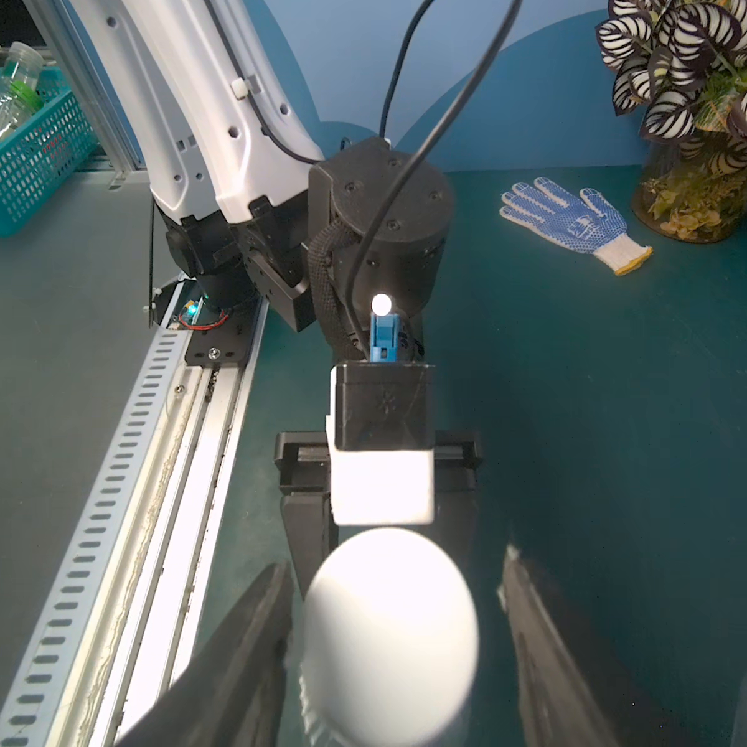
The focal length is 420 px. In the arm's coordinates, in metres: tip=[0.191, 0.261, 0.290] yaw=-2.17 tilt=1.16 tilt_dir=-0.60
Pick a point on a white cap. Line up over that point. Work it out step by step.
White cap: at (392, 632)
Going straight down, the gripper lands at: (414, 592)
Gap right in the image ≈ -0.005 m
Gap up in the image ≈ -0.008 m
Image right, in the arm's axes = (cos(yaw), sin(yaw)) = (cos(-2.17), sin(-2.17)) = (-0.564, -0.826)
Image up, in the arm's axes = (-sin(yaw), cos(yaw)) = (0.826, -0.564)
Move = gap right * image right + gap up * image up = -0.005 * (-0.564, -0.826) + (-0.008) * (0.826, -0.564) = (-0.004, 0.009) m
Goal = tip + move = (0.191, 0.261) + (-0.004, 0.009) = (0.187, 0.270) m
Length of the move = sqrt((-0.004)^2 + 0.009^2) = 0.010 m
Lined up before the move (within 0.02 m)? 0.010 < 0.02, so yes
